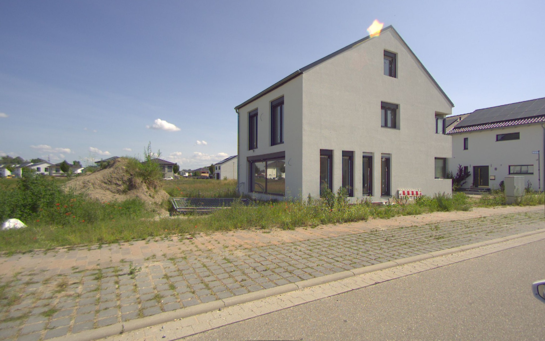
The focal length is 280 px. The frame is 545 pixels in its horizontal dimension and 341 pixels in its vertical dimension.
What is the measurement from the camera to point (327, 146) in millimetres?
13567

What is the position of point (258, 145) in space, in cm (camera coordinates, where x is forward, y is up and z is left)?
(1664, 153, 95)

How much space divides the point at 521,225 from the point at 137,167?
43.2 ft

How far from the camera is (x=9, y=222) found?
6.70m

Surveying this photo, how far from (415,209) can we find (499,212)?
3391 millimetres

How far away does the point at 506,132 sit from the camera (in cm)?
2923

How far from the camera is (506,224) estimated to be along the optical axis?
808 centimetres

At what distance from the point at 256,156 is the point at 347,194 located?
592cm

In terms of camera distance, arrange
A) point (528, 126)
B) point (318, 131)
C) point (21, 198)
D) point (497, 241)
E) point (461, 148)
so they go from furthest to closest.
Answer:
point (461, 148)
point (528, 126)
point (318, 131)
point (21, 198)
point (497, 241)

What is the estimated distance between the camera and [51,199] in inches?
293

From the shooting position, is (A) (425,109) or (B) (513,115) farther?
(B) (513,115)

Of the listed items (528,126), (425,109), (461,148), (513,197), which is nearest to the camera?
(513,197)

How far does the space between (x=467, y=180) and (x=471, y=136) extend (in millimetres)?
4454

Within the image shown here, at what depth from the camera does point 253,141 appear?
59.6 ft

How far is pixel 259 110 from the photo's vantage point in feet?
54.6

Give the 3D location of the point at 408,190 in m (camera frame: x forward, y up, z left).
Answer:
(16.43, -1.00, -7.88)

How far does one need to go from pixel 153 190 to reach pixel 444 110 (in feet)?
59.6

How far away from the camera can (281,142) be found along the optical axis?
14.3 m

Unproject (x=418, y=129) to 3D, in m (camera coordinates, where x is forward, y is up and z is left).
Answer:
(17.07, 2.51, -8.80)

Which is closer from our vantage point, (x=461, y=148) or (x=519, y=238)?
(x=519, y=238)

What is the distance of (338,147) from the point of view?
1390 cm

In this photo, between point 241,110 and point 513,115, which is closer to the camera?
point 241,110

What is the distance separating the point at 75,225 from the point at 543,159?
33085 mm
